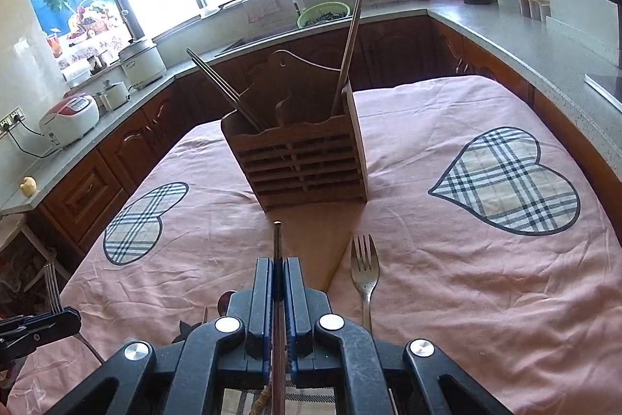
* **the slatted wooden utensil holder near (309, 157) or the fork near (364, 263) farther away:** slatted wooden utensil holder
